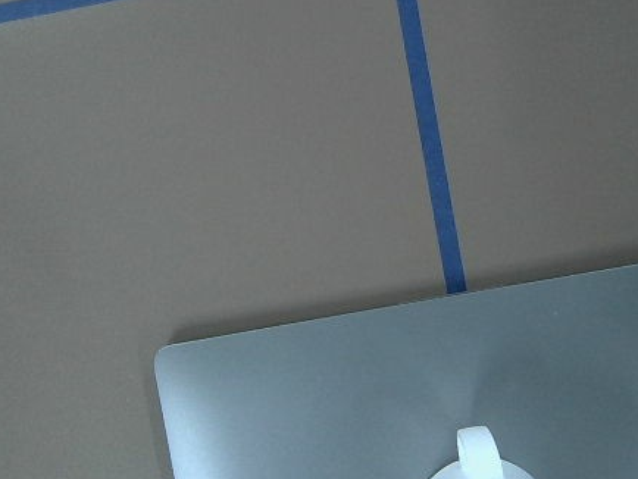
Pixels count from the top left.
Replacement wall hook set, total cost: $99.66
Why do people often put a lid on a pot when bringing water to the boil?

A lid keeps the heat in, so the water boils faster.

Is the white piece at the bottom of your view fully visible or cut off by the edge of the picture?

It is cut off by the bottom edge of the picture.

Quick check: how far is the point at (316, 431) from the surface at (299, 478), in cm?

Approximately 2.5 centimetres

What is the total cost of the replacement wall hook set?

The total cost is $99.66.

From where this photo was taken, how far away is the point at (316, 431), in cm?

Approximately 35.5 centimetres

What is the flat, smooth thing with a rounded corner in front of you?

It looks like a grey panel or board, though I can't tell exactly what it is for.

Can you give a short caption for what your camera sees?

A smooth grey panel with a white fitting lies on a grey-brown surface marked with blue lines.

